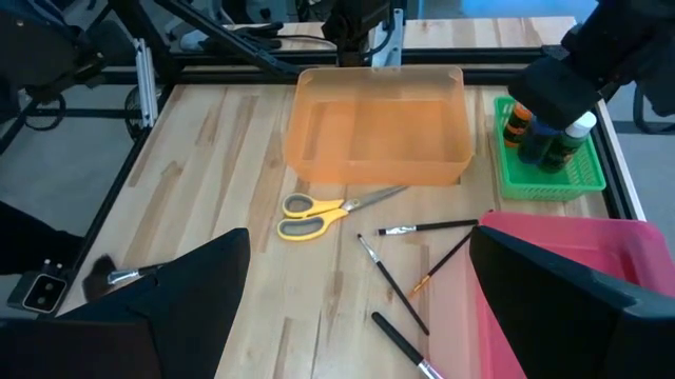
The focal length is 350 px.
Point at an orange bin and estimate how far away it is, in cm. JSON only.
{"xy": [378, 125], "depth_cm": 56.9}
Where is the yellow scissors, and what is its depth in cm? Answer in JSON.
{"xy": [310, 214], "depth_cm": 49.1}
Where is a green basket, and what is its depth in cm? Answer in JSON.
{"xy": [521, 185], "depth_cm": 42.5}
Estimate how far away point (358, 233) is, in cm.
47.5
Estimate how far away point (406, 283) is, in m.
0.432
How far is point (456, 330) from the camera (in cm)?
39.8
